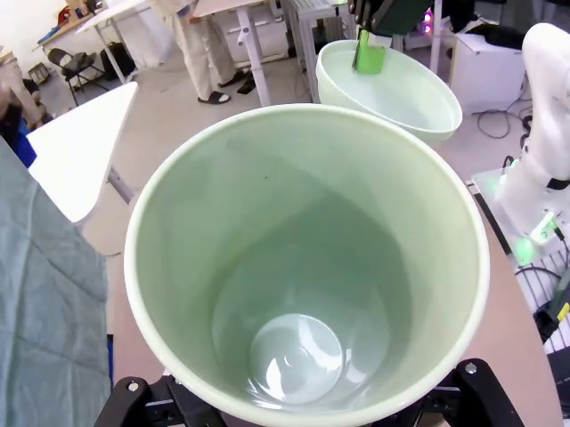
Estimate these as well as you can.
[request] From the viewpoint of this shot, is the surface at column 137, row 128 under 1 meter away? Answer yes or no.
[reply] No
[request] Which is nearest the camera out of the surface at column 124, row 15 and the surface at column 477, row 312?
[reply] The surface at column 477, row 312
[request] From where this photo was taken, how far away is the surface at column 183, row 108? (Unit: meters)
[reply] 2.64 meters
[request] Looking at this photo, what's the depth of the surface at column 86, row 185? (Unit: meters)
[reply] 0.70 meters
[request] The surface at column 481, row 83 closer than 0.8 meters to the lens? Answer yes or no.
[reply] No
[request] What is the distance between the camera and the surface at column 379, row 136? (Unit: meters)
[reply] 0.10 meters
